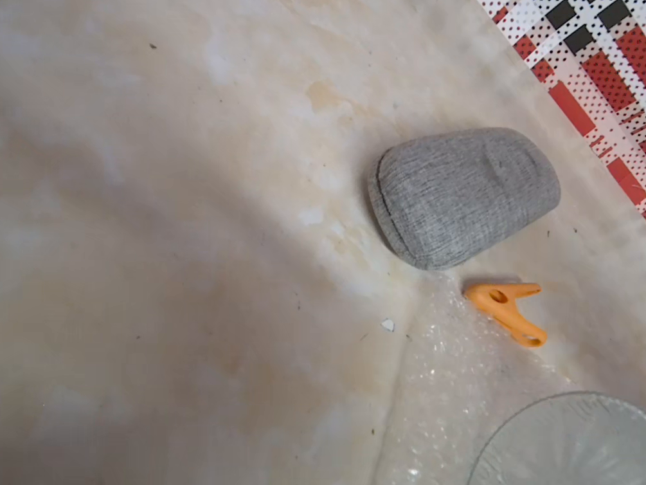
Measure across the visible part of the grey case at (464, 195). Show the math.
Physical span ≈ 5.7 cm
Edges: (434, 134), (490, 247)
Apparent span = √((490 − 434)² + (247 − 134)²) = 126 px
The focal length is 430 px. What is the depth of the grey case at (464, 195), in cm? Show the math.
Depth = focal length × physical span / apparent span = 430 × 5.7 / 126 = 19.5 cm
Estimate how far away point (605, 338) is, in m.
0.33
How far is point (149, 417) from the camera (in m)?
0.13
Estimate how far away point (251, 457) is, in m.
0.14
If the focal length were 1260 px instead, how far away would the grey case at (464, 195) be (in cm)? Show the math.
Depth = focal length × physical span / apparent span = 1260 × 5.7 / 126 = 57.0 cm
